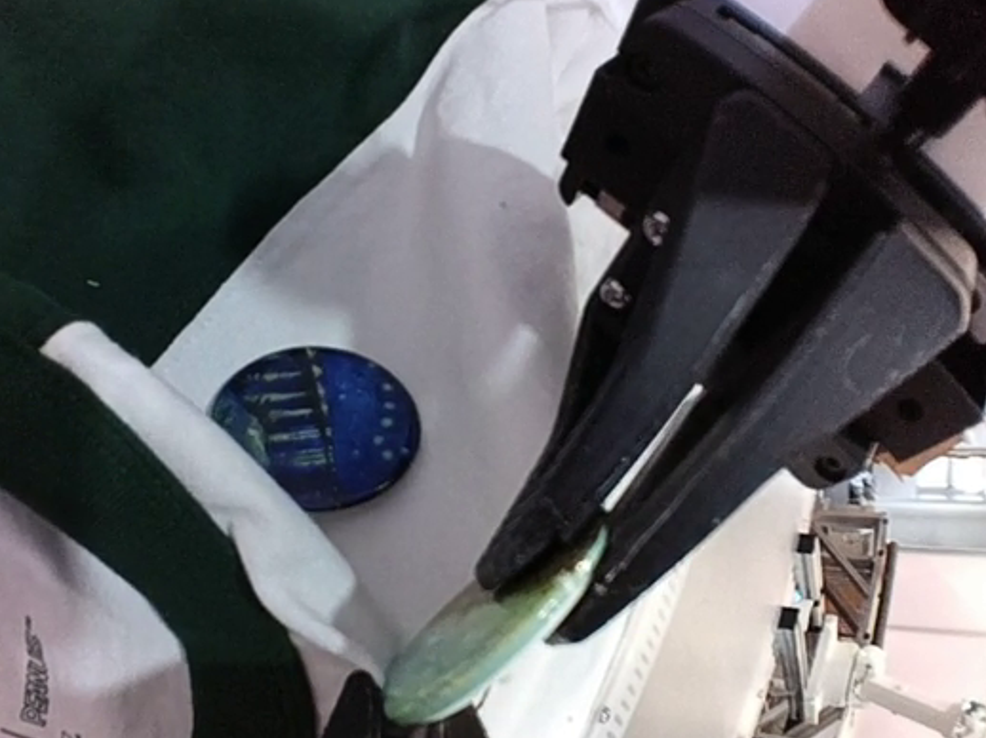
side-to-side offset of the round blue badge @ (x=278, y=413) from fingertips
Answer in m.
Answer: 0.031 m left
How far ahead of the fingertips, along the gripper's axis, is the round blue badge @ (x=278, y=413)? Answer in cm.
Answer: 7.5 cm
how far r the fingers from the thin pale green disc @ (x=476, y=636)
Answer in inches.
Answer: 0.9 in
